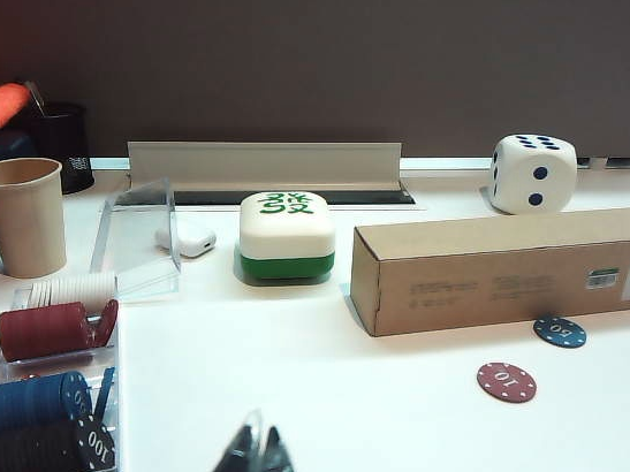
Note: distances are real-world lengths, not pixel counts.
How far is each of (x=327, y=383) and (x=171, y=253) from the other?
0.233 meters

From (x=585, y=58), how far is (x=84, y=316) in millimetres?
703

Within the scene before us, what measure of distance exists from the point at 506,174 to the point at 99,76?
52.5cm

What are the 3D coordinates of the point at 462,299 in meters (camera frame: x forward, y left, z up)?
(0.409, -0.115, -0.050)

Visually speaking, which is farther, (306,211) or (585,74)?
(585,74)

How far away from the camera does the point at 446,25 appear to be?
2.242 ft

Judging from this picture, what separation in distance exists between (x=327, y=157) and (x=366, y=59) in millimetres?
137

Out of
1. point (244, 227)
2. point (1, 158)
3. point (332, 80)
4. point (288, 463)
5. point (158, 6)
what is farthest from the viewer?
point (332, 80)

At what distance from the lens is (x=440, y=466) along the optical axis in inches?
11.71

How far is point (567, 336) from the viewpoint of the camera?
411 mm

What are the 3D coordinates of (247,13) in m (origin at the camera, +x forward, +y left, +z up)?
(0.656, 0.085, 0.278)

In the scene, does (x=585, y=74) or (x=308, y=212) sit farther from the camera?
(x=585, y=74)

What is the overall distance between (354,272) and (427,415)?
0.455ft

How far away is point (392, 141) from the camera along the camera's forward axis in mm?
754

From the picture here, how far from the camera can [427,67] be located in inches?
27.81

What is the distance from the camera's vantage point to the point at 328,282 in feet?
1.573

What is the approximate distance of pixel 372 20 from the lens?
671 mm

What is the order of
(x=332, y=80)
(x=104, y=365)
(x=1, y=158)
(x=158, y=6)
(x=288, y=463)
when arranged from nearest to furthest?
(x=288, y=463) → (x=104, y=365) → (x=1, y=158) → (x=158, y=6) → (x=332, y=80)

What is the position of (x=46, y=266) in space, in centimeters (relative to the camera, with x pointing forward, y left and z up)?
(48.2, 24.8, -2.8)

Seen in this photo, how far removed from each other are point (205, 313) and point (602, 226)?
34.1 centimetres

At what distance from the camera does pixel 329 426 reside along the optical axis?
32.2cm

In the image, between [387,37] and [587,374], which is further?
[387,37]

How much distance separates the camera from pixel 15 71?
66.8 cm
